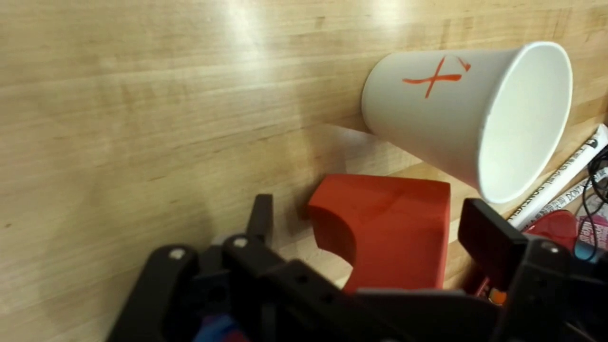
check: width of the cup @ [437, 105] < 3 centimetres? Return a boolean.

false

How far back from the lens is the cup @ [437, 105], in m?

About 0.169 metres from the camera.

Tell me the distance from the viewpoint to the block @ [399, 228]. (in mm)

Its depth is about 168 millimetres.

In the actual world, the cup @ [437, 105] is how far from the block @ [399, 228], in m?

My estimate is 0.063 metres.

